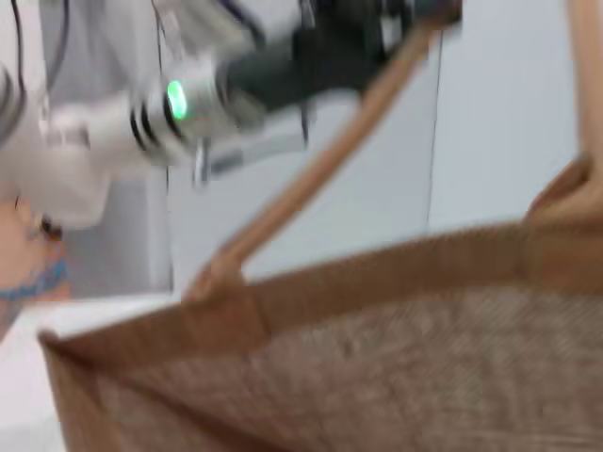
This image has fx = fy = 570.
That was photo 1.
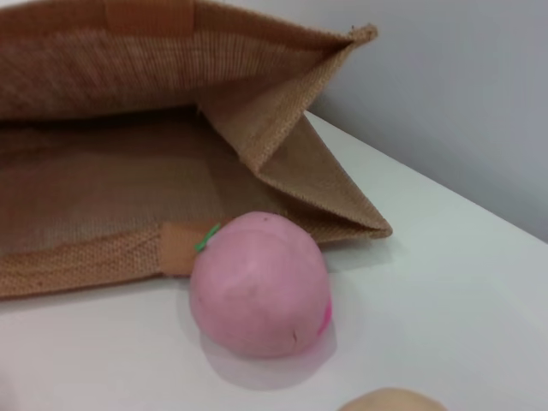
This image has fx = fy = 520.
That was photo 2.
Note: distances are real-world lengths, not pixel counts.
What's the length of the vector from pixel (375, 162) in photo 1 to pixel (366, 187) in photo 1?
About 4 centimetres.

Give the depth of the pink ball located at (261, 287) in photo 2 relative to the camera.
Estimated at 21 centimetres.

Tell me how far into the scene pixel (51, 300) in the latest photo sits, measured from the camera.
That's 25 centimetres.

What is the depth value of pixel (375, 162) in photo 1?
The depth is 85 centimetres.

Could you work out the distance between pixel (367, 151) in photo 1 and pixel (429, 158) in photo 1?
Approximately 9 centimetres.

